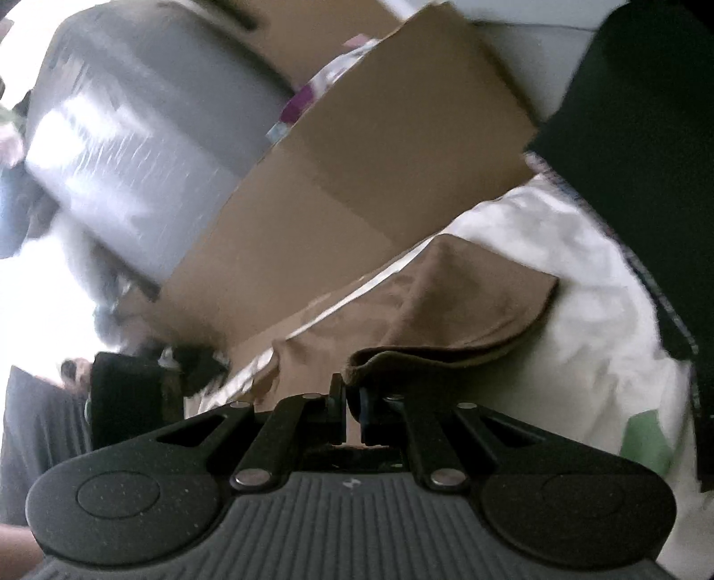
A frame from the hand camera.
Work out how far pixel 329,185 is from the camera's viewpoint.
About 364 millimeters from the camera.
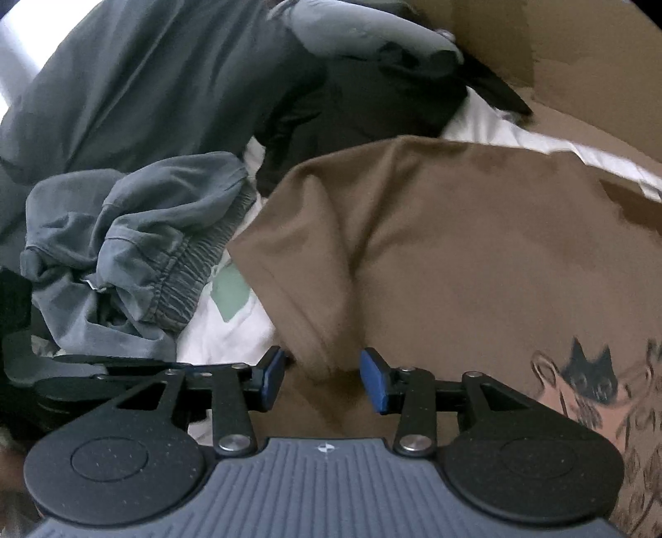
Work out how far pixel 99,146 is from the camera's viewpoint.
About 305 millimeters from the camera.
